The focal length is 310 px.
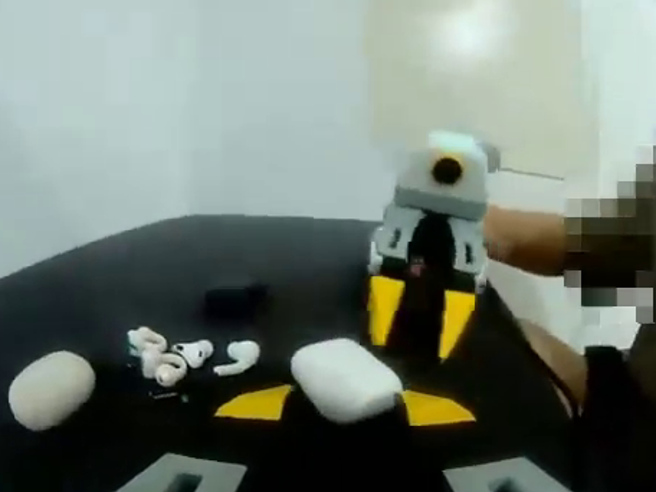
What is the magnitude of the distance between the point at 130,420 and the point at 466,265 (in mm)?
228

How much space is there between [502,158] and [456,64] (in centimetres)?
26.0

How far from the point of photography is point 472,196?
0.700 ft

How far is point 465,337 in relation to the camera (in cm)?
19.6

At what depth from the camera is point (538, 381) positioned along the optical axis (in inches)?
5.37

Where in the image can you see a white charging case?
(344,379)

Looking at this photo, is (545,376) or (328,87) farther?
(328,87)

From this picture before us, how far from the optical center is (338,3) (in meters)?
0.592

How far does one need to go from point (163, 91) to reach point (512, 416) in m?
0.840

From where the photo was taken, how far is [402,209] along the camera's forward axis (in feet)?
0.806

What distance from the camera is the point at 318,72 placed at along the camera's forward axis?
2.144 feet

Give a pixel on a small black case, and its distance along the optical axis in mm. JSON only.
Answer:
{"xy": [233, 297], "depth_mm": 234}

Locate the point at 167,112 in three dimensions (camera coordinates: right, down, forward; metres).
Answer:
(-0.407, -0.333, 0.637)

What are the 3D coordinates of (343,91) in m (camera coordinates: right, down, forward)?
(0.032, -0.368, 0.659)

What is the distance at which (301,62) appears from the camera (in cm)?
65.2

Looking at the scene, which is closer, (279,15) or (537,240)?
(537,240)

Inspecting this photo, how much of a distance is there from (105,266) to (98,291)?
0.340 feet

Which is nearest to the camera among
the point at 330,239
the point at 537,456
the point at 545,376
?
the point at 537,456

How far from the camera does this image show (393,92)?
64.1cm

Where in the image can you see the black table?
(49, 314)
